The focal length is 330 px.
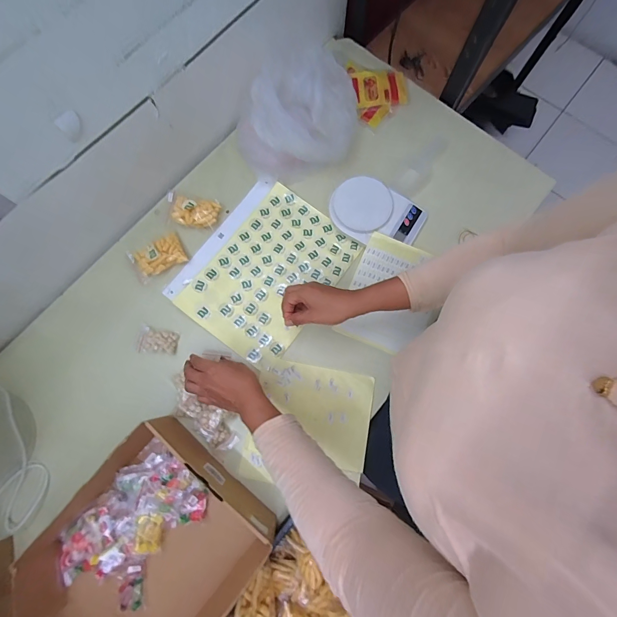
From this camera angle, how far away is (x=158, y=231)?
671 mm

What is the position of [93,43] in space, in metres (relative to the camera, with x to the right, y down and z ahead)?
(-0.276, -0.340, 0.422)

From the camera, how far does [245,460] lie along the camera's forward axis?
585 millimetres

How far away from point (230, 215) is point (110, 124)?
24.3 centimetres

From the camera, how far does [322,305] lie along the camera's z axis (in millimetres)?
506

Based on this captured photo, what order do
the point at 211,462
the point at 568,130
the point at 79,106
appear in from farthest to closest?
the point at 568,130 > the point at 211,462 > the point at 79,106

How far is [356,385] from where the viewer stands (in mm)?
607

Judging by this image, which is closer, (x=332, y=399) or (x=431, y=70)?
(x=332, y=399)

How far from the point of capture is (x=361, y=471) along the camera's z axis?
1.860ft

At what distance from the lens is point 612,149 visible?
1.517m

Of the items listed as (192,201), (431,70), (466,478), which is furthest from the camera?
(431,70)

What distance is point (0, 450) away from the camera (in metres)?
0.555

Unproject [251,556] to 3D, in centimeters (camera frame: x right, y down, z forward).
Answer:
(-9.2, 40.1, 53.1)

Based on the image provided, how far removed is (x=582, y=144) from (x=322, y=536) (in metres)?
2.023

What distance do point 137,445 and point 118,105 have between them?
1.694ft

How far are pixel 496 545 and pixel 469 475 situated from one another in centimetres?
3.7

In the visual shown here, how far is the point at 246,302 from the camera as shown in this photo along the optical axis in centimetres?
63.8

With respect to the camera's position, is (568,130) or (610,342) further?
(568,130)

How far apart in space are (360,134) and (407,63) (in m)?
0.350

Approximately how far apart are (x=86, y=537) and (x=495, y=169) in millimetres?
1025

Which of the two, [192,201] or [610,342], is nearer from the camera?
[610,342]

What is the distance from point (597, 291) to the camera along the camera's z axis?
0.639ft

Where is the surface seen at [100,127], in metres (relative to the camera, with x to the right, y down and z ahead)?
(-0.306, -0.266, 0.485)
